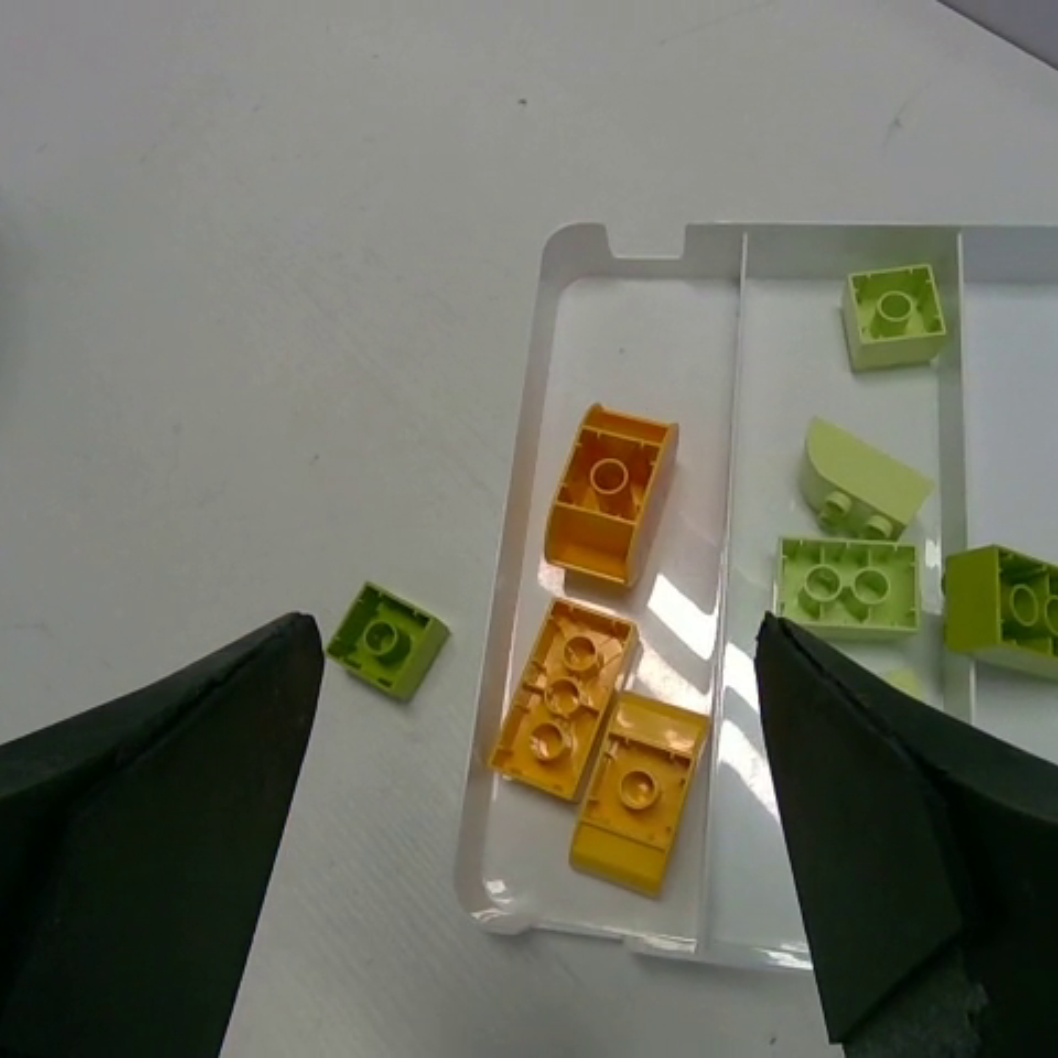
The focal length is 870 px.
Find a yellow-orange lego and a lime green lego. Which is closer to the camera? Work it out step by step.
Yellow-orange lego: at (556, 717), depth ≈ 30.1 cm
Lime green lego: at (1026, 616), depth ≈ 27.1 cm
Depths: 27.1 < 30.1
Closer to the camera: lime green lego
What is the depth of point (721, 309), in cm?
36.2
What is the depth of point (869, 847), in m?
0.095
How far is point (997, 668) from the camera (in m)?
0.301
